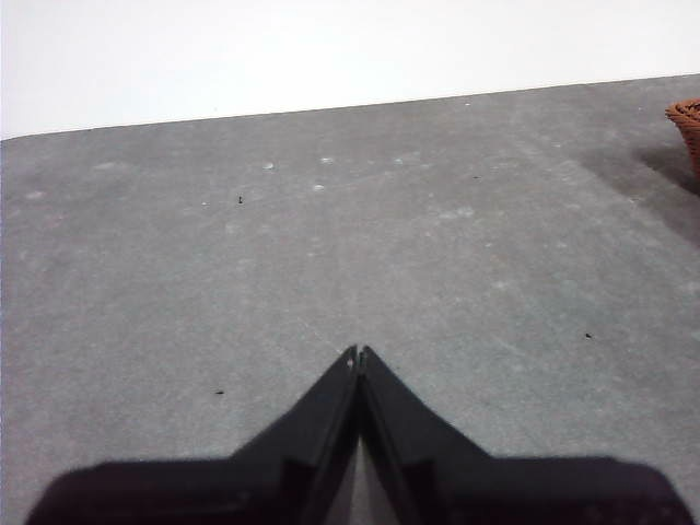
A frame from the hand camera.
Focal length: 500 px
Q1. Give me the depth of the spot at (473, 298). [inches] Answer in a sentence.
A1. In this image, the depth of the spot at (473, 298) is roughly 13.3 inches.

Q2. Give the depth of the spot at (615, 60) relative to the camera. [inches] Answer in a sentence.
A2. From the lens, the spot at (615, 60) is about 29.7 inches away.

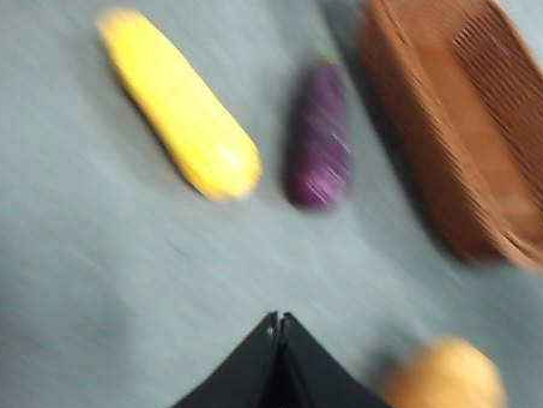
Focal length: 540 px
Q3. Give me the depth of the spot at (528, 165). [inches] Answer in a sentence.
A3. In this image, the depth of the spot at (528, 165) is roughly 19.5 inches.

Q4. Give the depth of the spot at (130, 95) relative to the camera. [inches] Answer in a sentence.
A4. From the lens, the spot at (130, 95) is about 13.9 inches away.

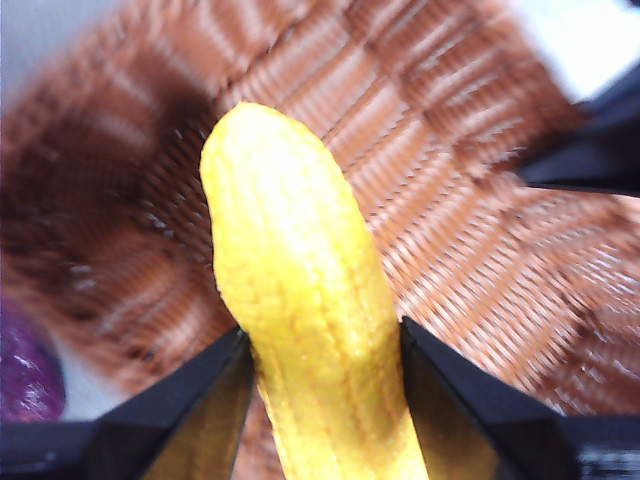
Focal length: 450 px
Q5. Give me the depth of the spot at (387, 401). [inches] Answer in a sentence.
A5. In this image, the depth of the spot at (387, 401) is roughly 5.8 inches.

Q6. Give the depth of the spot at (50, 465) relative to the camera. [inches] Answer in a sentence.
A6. From the lens, the spot at (50, 465) is about 3.1 inches away.

